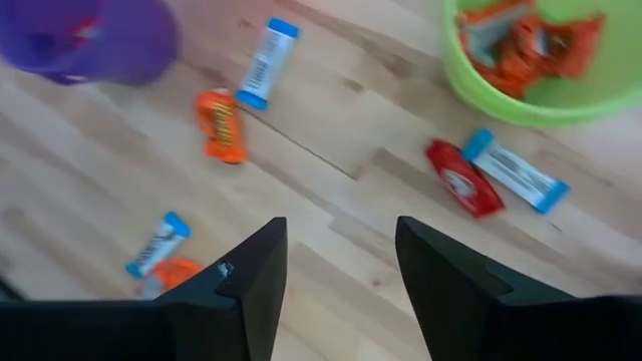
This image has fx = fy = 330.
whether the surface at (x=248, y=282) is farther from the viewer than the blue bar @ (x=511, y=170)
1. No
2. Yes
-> 1. No
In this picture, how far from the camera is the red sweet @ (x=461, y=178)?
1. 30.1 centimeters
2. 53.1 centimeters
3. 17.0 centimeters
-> 1. 30.1 centimeters
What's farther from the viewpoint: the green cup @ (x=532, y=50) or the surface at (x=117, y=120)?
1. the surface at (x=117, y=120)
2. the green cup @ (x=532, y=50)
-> 1. the surface at (x=117, y=120)
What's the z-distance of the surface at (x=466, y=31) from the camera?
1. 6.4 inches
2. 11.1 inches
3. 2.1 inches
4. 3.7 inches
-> 2. 11.1 inches
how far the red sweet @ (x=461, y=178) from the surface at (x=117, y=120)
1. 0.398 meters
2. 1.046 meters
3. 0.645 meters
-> 1. 0.398 meters
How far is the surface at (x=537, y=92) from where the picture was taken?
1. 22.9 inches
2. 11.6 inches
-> 2. 11.6 inches
